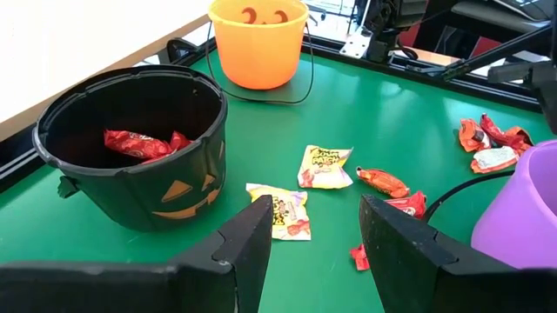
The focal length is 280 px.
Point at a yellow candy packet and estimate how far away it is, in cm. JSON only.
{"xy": [291, 220], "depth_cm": 33.8}
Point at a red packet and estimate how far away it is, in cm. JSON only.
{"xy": [354, 251], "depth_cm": 31.9}
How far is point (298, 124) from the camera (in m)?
0.481
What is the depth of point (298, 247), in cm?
32.7
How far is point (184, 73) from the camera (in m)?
0.340
